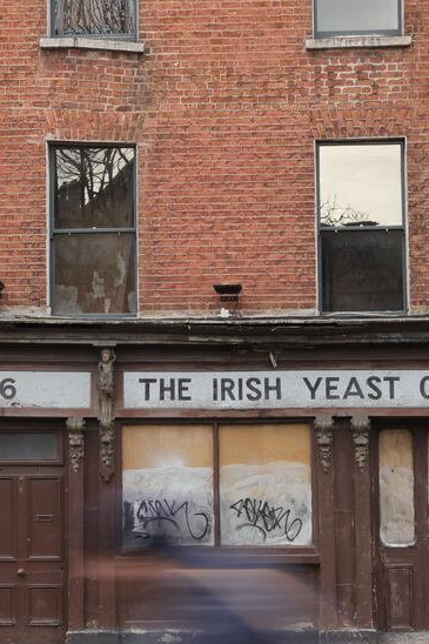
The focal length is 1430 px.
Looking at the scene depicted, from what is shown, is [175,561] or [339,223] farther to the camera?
[339,223]

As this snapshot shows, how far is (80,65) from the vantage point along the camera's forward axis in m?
18.4

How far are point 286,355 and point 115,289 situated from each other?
2.38 m

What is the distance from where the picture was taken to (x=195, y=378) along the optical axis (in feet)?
58.9

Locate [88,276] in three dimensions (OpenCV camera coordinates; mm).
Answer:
(-1625, -585, 18448)

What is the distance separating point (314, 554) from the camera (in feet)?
58.7

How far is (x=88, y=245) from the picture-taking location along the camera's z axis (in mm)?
18490

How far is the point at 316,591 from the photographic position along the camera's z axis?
17.4m

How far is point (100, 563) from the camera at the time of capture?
608 cm

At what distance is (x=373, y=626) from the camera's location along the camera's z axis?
1782cm

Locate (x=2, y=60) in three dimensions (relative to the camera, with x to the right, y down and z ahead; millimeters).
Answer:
(-2727, -3371, 18355)

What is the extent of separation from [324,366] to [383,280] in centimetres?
146

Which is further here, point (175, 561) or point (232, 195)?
point (232, 195)

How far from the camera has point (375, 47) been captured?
60.7 feet

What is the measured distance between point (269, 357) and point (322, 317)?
832 mm

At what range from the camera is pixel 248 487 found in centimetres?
1810

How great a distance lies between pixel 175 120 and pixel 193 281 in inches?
82.8

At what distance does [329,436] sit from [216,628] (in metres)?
12.7

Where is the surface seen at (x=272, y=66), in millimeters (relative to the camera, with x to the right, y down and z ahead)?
(747, -3315, 18498)

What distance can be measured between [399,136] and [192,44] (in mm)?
2941
